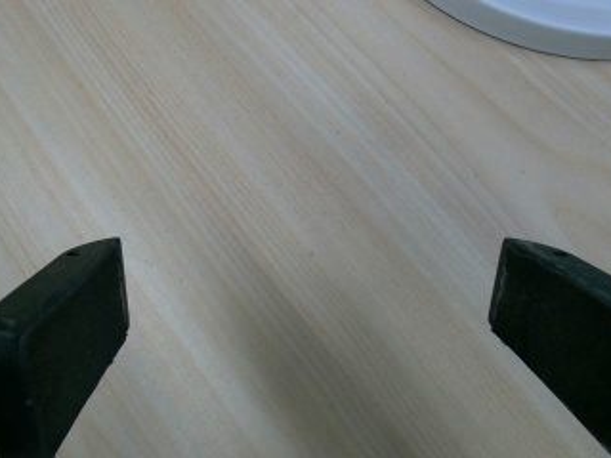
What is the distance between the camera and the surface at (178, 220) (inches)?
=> 5.9 in
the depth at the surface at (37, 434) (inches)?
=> 2.3 in
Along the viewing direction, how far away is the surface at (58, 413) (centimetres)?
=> 6.5 cm
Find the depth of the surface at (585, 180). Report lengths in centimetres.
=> 15.6 cm
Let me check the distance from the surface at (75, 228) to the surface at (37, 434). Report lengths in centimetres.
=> 10.4 cm
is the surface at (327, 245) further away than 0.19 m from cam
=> No
